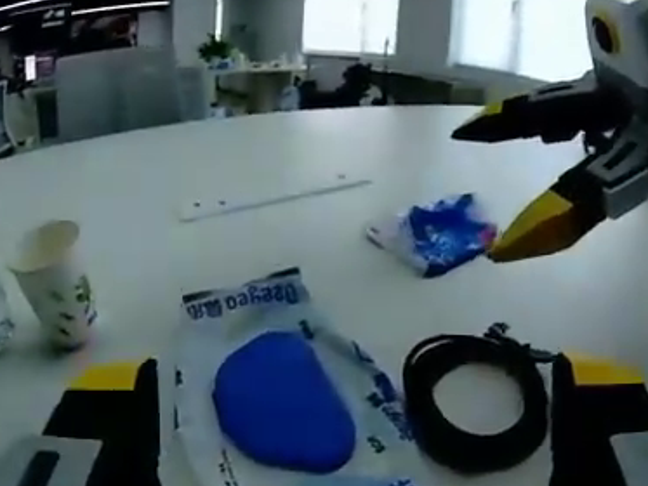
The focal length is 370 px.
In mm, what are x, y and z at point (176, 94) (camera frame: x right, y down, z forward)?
(-512, -494, 1112)

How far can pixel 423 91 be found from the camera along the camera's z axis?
243.6 cm

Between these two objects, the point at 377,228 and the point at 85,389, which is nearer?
the point at 85,389

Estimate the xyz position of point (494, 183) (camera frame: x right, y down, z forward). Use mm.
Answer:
(295, -100, 585)

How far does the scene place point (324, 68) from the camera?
8.974ft

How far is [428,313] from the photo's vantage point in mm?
297

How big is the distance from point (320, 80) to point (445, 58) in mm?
1020

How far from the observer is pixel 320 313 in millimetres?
286

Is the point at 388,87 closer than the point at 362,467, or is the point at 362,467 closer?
the point at 362,467

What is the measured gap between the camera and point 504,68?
7.208 ft

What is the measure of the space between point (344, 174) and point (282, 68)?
287.5 cm

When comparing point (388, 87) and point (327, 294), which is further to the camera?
point (388, 87)

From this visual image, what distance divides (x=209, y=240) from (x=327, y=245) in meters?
0.129

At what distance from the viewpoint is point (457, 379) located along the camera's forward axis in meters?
0.233

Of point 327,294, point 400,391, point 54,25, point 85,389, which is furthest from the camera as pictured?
point 54,25

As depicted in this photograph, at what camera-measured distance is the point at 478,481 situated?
0.533 feet

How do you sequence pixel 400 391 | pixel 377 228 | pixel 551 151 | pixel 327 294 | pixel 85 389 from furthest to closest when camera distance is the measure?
pixel 551 151, pixel 377 228, pixel 327 294, pixel 400 391, pixel 85 389

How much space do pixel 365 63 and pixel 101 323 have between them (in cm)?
283.7

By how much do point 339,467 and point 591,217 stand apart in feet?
0.574

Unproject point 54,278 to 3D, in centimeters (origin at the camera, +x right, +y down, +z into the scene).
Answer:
(-18.3, 2.9, 20.1)

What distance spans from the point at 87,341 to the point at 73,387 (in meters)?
0.206

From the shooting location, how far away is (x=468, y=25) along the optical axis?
2316 mm

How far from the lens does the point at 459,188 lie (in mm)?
552
